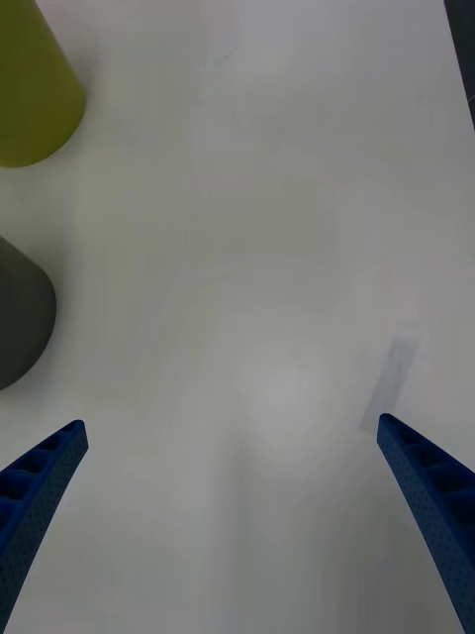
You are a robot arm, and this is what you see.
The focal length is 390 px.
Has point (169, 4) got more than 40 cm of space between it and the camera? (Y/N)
Y.

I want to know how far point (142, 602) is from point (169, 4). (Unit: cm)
Around 67.8 cm.

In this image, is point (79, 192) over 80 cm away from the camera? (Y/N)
N.

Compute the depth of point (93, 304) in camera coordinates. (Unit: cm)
Around 40.3 cm.

